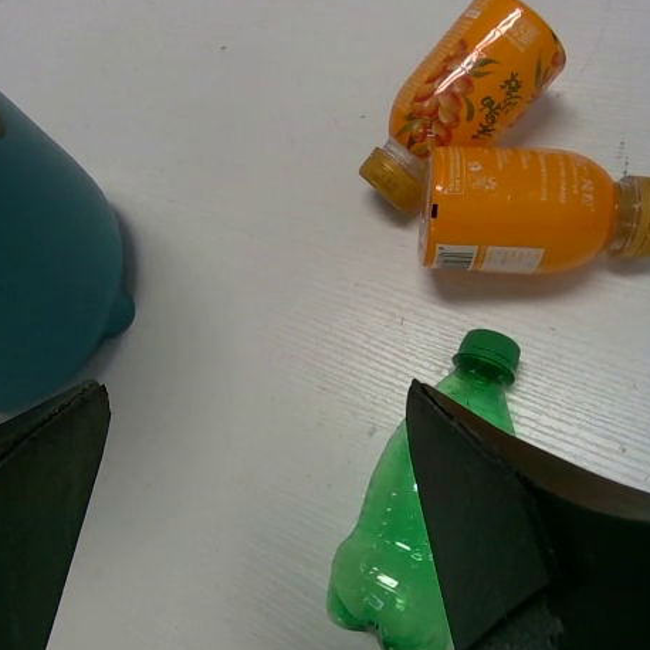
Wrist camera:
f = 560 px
left/right shift for the orange bottle at x=496, y=61 (inches) = 5 right
the orange bottle at x=496, y=61 approach depth from the jaw tips (inches) = 8
the green bottle at x=385, y=591 side relative to gripper (left/right) = right
